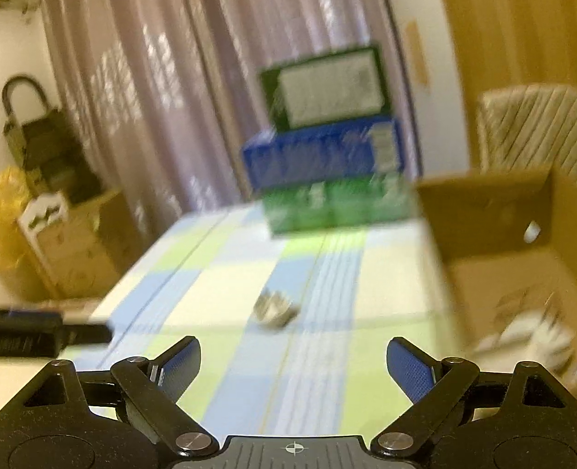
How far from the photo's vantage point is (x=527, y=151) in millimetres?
602

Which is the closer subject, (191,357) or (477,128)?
(191,357)

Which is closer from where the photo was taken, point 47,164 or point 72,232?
point 72,232

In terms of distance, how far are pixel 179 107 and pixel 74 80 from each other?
0.775 meters

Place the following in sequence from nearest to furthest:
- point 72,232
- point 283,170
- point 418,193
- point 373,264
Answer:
1. point 418,193
2. point 373,264
3. point 283,170
4. point 72,232

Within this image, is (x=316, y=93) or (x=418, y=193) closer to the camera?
(x=418, y=193)

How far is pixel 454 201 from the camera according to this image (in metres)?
0.406

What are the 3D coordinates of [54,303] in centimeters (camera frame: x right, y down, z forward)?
(-109.3, 29.8, 131.6)

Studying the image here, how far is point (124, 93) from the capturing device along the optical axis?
1608 millimetres

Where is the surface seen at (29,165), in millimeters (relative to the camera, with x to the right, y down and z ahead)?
(-1401, -400, 1464)

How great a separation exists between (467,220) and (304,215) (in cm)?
29.8

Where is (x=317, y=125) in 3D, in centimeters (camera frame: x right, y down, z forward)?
(4.7, -17.9, 54.8)

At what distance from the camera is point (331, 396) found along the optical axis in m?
0.313

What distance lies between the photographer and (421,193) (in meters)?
0.411

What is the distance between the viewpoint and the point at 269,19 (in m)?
1.352

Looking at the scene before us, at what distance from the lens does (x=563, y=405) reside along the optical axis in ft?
0.178

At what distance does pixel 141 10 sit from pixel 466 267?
1.827 meters

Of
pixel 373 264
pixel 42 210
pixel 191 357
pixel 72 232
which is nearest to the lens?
pixel 191 357

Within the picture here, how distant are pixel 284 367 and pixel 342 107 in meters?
0.396

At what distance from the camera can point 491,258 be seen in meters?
0.428

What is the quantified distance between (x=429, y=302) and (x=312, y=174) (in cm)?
29.7

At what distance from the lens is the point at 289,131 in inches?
22.23
